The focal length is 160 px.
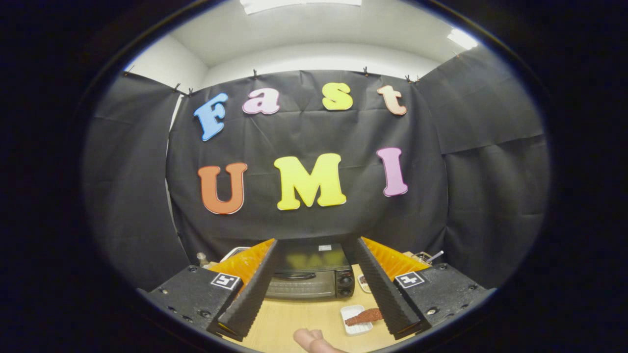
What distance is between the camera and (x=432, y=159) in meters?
0.839

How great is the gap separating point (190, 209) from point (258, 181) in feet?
1.558

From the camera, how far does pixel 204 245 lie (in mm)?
648

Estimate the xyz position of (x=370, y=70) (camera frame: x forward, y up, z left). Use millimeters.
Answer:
(944, 1034, -433)

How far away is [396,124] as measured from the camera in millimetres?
855

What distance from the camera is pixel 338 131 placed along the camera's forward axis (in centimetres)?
82.2

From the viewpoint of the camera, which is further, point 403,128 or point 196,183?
point 403,128

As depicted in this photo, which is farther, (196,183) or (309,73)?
(309,73)

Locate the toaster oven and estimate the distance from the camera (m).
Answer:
(310, 274), 0.366 m

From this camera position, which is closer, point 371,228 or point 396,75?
point 371,228

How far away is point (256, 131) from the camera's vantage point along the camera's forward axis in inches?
30.67

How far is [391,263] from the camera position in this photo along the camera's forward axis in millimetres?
89

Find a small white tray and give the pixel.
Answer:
(357, 329)

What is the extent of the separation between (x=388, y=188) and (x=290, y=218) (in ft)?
1.748

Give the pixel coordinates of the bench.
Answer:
(289, 321)

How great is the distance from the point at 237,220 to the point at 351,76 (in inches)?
50.96

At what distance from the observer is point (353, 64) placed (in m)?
0.945

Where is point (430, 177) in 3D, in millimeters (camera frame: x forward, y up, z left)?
(820, 15, -714)

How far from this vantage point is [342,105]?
0.843 metres

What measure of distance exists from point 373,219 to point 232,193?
73.5 cm
